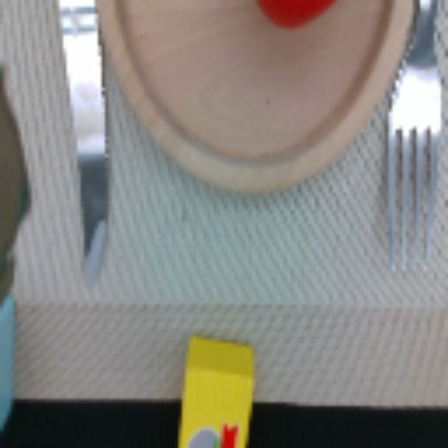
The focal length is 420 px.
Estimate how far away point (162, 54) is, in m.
0.172
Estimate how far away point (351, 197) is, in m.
0.196
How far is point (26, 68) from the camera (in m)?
0.182
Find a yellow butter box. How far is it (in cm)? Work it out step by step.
Position in the image: (218, 393)
Endpoints: (187, 391), (250, 398)
Size in the image = √((250 - 187)² + (398 - 391)²) = 63 px
True size ≈ 3.0 cm
Distance from the camera = focal length × true size / size in the image = 420 × 3.0 / 63 = 20.0 cm
